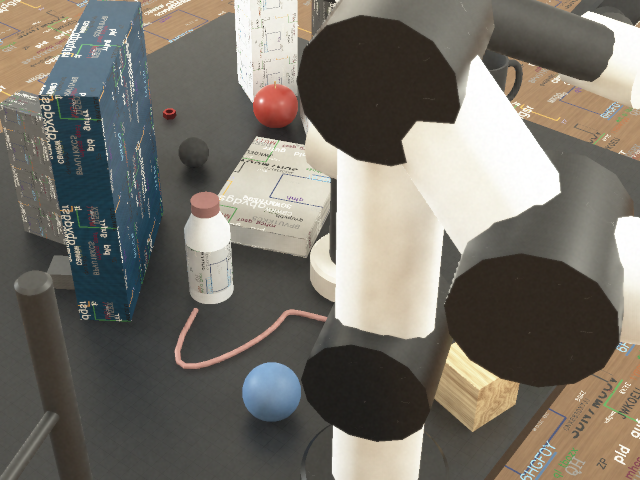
Question: Please identify which of the box at (104,157) and the book at (275,198) is nearest the camera.
Answer: the box

Question: What depth does the camera see point (620,147) at?
Answer: 253cm

Question: Which one is more distant from the lens: point (493,393) or the ball at (193,152)?
Answer: the ball at (193,152)

Question: quick q: point (386,443) under 40cm from the cam?
Answer: nope

